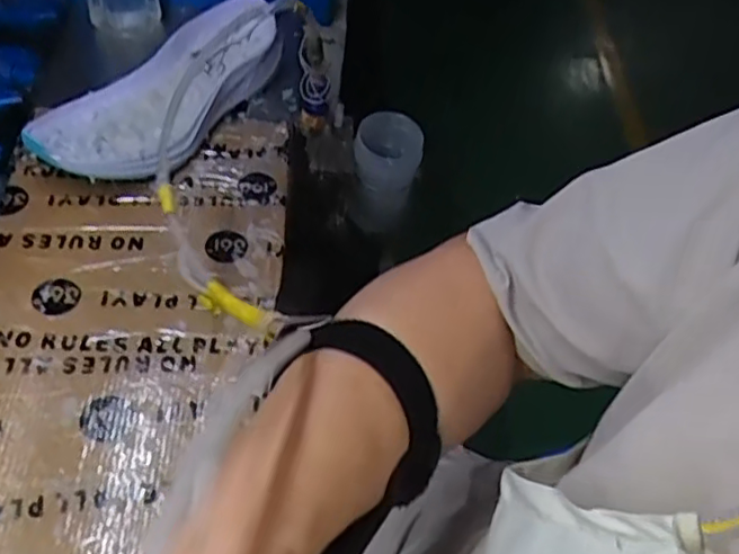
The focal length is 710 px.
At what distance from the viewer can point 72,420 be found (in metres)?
0.497

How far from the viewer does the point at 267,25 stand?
29.01 inches

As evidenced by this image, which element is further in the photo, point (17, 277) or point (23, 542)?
point (17, 277)

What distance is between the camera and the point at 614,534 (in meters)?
0.204

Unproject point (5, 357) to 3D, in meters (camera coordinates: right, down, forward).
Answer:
(-0.266, 0.059, 0.520)

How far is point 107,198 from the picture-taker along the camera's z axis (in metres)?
0.625

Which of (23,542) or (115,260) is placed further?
(115,260)

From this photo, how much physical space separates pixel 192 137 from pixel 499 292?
0.435 m

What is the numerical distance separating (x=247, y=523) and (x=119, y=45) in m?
0.708

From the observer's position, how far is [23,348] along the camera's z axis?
526 mm

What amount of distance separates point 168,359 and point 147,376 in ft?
0.067

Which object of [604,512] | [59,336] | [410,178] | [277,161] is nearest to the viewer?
[604,512]

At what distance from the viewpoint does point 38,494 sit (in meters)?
0.461

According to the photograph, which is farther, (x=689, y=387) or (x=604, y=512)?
(x=689, y=387)

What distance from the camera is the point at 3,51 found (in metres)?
0.779

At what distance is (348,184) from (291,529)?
2.187ft

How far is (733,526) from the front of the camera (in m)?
0.177

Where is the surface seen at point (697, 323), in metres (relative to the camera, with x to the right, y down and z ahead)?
(0.111, 0.016, 0.241)

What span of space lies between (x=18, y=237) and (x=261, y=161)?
0.738 ft

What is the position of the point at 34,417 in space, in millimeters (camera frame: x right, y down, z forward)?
(-233, 98, 495)

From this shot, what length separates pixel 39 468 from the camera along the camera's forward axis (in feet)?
1.549

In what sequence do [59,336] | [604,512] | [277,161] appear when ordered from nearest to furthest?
1. [604,512]
2. [59,336]
3. [277,161]

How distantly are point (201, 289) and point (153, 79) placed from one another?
34.5cm
